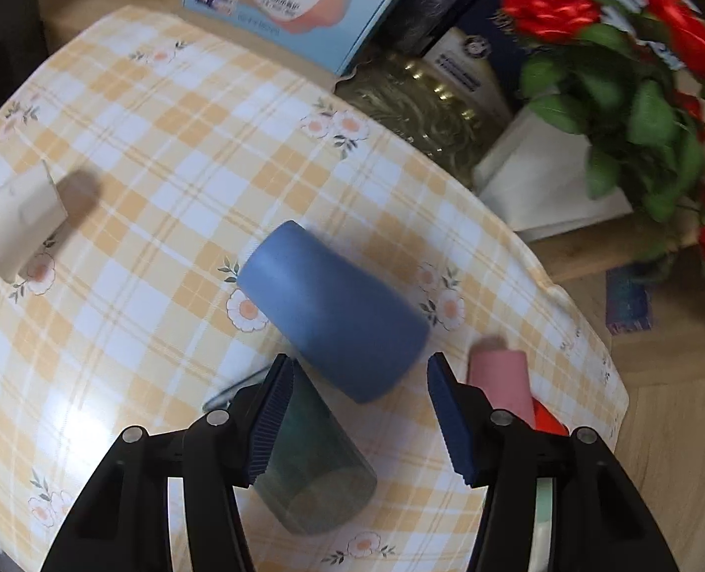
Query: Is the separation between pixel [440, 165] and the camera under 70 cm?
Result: yes
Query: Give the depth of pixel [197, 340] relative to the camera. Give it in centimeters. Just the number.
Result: 18
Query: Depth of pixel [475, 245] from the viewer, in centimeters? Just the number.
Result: 30
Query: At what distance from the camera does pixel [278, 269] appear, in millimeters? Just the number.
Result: 159
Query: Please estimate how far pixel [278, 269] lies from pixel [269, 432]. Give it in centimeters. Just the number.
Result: 9
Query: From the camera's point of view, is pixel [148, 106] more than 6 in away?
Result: yes
